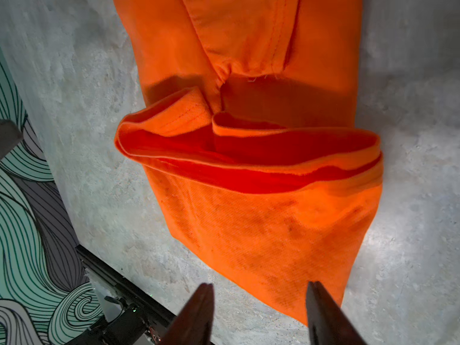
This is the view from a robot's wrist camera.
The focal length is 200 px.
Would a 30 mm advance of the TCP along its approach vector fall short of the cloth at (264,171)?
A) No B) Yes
B) Yes
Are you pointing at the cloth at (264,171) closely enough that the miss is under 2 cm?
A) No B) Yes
A) No
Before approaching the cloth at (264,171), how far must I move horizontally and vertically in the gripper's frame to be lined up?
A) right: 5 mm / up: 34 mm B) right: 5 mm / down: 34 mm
A) right: 5 mm / up: 34 mm
